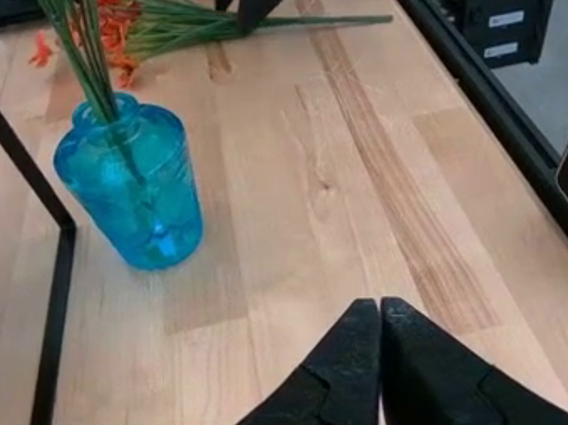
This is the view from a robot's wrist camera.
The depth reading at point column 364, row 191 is 36.0 cm.
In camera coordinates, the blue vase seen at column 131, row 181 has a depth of 28.6 cm.
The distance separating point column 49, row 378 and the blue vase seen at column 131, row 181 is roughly 11.6 cm.
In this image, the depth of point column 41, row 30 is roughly 58.3 cm.
